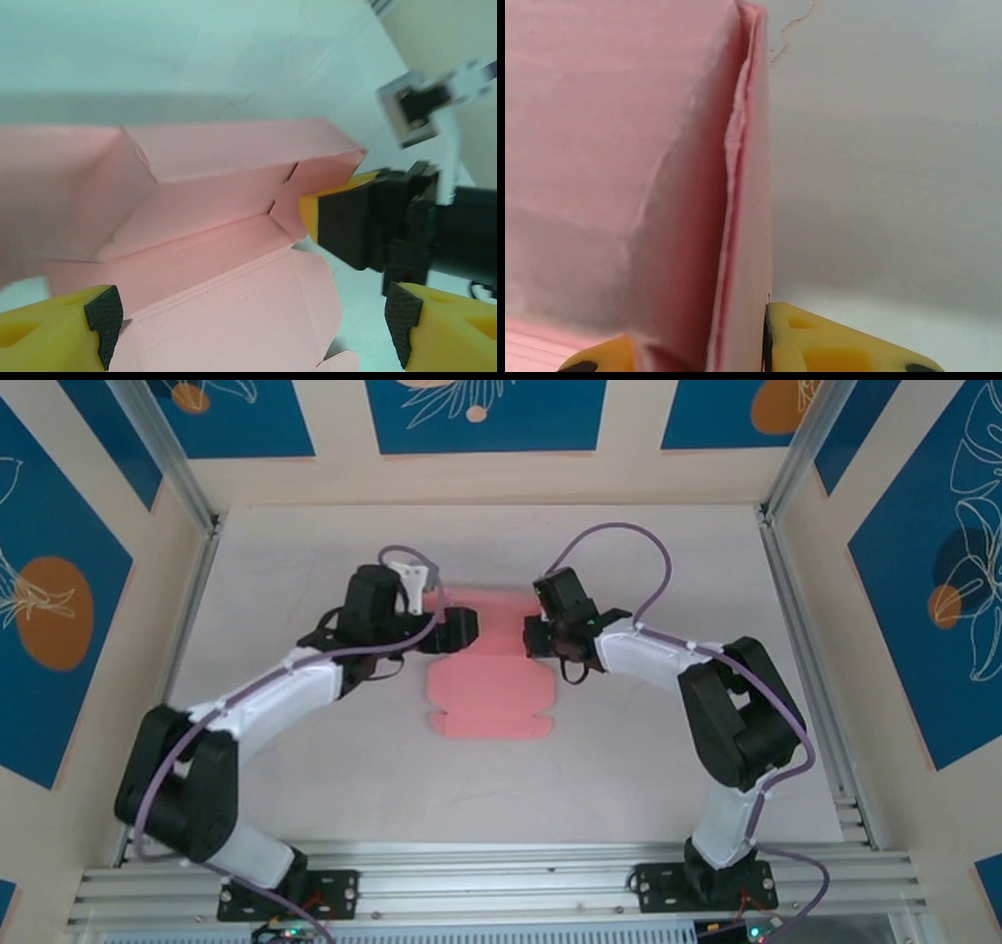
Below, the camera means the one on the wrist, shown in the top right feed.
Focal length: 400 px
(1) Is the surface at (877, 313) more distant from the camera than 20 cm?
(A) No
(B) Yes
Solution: A
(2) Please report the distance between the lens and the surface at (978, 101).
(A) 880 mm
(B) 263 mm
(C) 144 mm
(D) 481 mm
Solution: C
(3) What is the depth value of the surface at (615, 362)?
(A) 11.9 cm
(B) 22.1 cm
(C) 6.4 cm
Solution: C
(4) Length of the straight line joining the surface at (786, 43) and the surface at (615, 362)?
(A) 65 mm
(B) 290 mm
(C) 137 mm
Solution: C
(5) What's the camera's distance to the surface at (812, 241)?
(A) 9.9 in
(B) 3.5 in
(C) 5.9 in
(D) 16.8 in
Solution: C
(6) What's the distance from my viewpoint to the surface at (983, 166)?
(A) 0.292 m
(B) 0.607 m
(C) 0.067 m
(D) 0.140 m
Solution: D
